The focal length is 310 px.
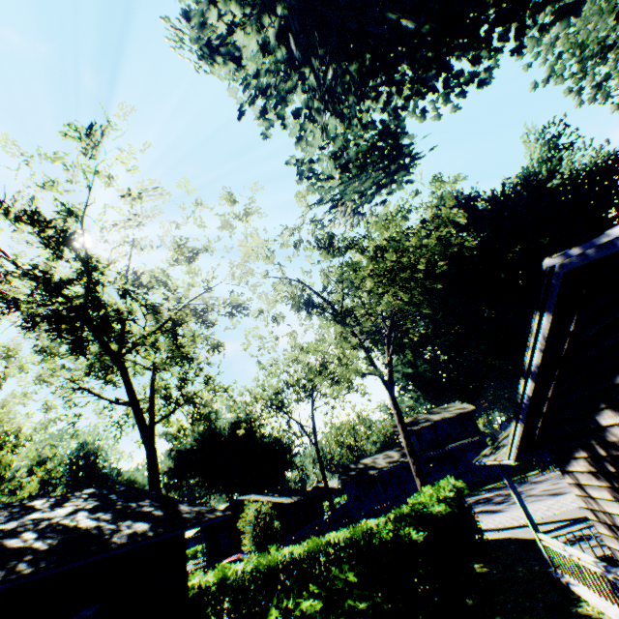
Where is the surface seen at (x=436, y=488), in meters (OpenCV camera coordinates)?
(5.49, 7.74, 13.36)

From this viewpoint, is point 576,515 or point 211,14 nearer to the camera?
point 211,14

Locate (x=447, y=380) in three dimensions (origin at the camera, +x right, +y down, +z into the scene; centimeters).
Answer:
(1570, 810, 3525)

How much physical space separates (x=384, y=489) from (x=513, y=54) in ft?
153

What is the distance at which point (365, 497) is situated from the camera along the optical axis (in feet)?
139

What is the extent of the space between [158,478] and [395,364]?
102ft

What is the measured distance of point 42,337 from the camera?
1730 centimetres

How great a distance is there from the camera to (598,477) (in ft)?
18.6

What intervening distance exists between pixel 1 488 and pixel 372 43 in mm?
39232

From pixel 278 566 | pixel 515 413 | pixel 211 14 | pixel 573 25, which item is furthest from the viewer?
pixel 278 566

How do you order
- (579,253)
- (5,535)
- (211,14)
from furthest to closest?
1. (5,535)
2. (211,14)
3. (579,253)

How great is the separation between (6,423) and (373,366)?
88.5ft

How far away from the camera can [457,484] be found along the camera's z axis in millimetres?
15539

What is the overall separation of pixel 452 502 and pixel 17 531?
13278mm

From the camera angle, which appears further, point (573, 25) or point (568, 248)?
point (568, 248)

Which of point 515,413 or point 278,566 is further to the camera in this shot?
point 278,566

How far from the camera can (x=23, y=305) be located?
15344 millimetres

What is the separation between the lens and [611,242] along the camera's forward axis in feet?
10.1

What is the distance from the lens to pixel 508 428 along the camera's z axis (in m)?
11.8

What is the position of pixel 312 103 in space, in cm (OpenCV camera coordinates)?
(6, -337, 508)

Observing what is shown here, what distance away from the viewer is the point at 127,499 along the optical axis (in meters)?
10.2

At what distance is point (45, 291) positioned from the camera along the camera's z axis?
1405 cm

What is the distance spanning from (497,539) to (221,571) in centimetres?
1470
